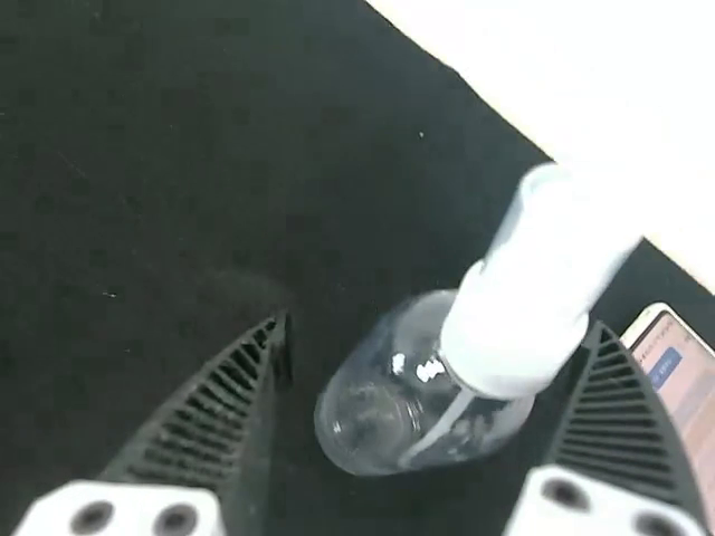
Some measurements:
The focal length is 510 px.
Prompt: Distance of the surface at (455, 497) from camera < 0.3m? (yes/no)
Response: Yes

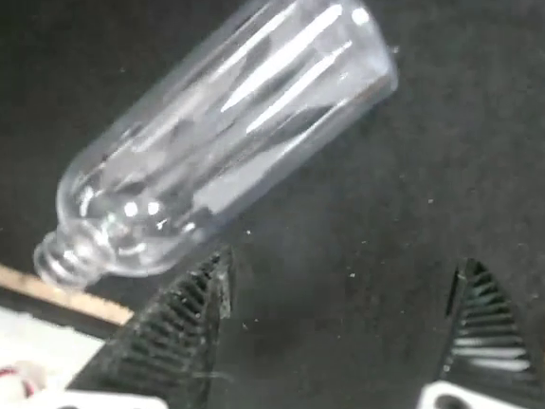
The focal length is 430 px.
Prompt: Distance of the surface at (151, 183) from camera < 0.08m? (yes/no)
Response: No

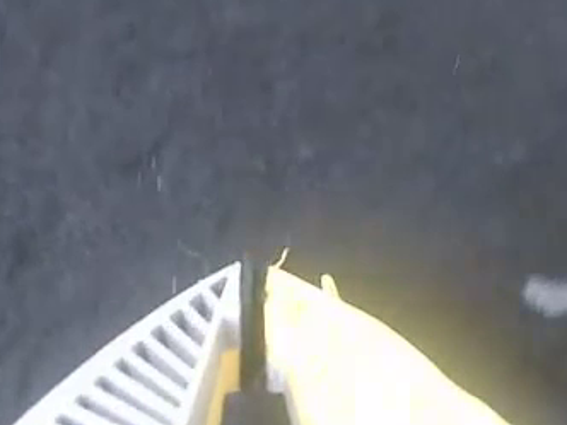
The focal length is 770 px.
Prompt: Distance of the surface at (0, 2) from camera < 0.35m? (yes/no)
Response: Yes

